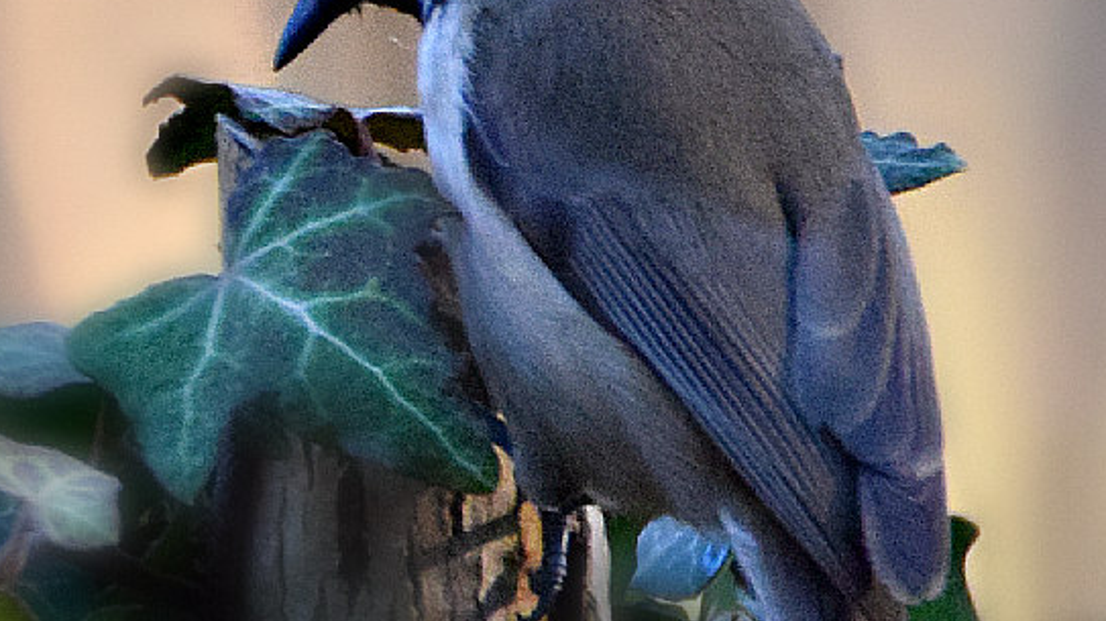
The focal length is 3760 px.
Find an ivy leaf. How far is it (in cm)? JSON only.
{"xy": [302, 328], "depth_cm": 26.6}
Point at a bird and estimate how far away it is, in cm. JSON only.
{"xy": [648, 214], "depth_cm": 33.5}
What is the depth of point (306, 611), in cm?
26.3
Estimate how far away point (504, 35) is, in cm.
34.9
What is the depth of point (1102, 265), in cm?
43.5
